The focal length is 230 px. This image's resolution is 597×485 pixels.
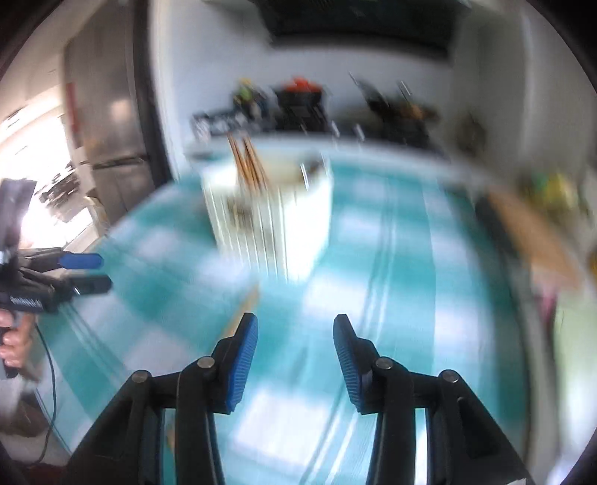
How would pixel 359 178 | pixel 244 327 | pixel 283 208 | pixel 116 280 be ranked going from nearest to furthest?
pixel 244 327 < pixel 283 208 < pixel 116 280 < pixel 359 178

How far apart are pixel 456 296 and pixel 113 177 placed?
1.578 m

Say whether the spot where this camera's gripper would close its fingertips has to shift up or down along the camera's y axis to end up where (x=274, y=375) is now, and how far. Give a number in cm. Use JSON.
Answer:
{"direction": "down", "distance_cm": 9.0}

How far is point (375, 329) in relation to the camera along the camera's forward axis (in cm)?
26.0

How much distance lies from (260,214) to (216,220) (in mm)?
83

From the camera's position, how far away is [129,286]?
12.43 inches

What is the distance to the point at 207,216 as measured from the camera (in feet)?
1.505

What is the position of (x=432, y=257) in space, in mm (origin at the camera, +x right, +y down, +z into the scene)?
(240, -1, 348)

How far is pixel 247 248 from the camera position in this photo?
31.6cm

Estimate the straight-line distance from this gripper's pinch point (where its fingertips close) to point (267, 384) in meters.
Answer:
0.134

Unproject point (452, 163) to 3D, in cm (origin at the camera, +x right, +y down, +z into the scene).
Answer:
(53.7, -32.0, 59.3)

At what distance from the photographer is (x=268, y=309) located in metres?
0.289

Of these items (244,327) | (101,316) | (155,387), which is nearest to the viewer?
(155,387)

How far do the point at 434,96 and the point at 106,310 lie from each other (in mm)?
1419

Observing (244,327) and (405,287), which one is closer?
(244,327)

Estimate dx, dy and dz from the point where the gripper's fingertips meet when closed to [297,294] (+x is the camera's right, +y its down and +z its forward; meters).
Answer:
(0.003, 0.013, 0.176)

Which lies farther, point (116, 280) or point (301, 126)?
point (301, 126)

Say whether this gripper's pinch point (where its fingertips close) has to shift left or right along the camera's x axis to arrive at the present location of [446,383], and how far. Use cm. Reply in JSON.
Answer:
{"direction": "right", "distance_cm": 5.3}

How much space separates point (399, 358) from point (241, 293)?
22.2 centimetres

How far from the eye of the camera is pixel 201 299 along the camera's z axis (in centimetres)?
30.1

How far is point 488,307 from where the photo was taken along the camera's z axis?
0.852ft

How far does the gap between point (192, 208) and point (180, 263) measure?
0.189 meters

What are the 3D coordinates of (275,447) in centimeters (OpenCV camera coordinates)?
(-1.8, 18.2, 16.3)

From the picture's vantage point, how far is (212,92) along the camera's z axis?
814 millimetres

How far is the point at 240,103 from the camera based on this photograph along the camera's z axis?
3.188 ft

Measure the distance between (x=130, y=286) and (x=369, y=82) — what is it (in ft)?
4.100

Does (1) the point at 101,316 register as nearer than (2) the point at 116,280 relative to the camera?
Yes
